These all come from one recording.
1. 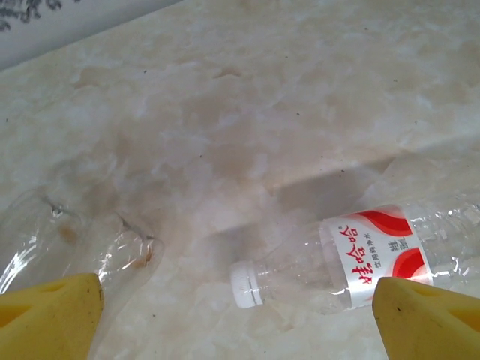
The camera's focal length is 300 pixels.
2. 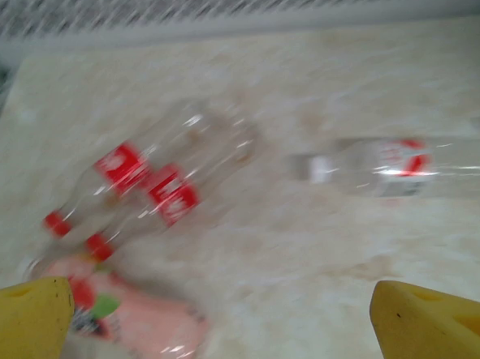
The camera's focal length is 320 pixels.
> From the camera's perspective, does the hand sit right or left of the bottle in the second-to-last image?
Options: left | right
left
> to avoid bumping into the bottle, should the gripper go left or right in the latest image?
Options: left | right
left
